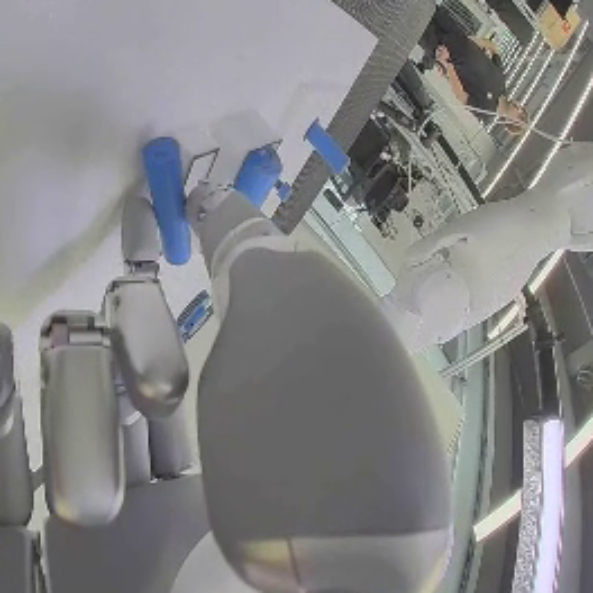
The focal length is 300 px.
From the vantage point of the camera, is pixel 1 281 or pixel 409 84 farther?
pixel 409 84

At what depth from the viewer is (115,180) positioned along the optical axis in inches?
3.63

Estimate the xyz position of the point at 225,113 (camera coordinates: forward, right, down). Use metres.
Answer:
(0.129, -0.030, -0.069)

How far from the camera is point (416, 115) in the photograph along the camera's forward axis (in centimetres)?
76.0

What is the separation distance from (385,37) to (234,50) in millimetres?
281

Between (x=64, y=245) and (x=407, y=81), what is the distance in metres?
0.87

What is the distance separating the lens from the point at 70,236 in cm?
8.7

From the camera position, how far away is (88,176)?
79mm

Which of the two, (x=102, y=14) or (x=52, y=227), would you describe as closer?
(x=102, y=14)

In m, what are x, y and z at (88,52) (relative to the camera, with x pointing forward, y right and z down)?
(0.053, -0.048, -0.051)

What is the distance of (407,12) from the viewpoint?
31.7cm

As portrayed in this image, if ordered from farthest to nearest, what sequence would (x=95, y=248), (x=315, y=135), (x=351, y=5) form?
1. (x=315, y=135)
2. (x=351, y=5)
3. (x=95, y=248)

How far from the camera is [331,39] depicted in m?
0.18

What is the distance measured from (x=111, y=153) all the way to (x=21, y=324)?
70mm

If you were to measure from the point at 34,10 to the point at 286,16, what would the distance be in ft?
0.37

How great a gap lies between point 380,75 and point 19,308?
0.50m

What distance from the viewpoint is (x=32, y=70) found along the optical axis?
0.04 metres

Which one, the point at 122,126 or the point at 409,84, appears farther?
the point at 409,84

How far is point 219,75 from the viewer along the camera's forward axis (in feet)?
0.35

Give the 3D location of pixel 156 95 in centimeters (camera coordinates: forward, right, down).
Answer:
(8.4, -4.4, -5.5)

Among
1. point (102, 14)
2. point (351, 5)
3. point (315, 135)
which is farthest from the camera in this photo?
point (315, 135)

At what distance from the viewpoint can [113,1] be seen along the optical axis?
0.05 meters

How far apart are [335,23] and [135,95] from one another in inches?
5.89
